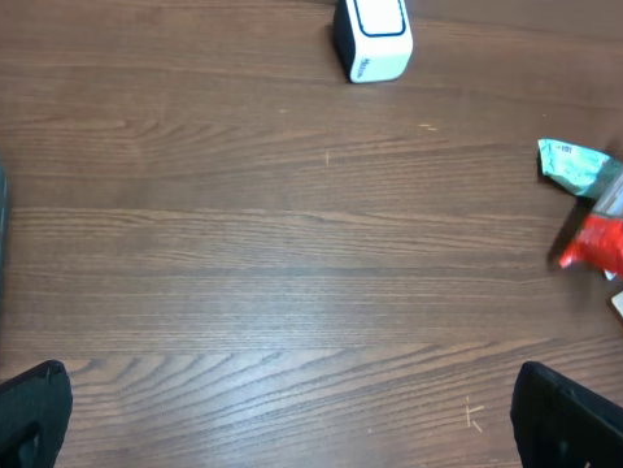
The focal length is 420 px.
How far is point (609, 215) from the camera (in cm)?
50.6
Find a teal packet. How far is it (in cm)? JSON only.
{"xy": [578, 167], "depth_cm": 58.1}
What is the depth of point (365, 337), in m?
0.459
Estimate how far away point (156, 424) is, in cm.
38.9
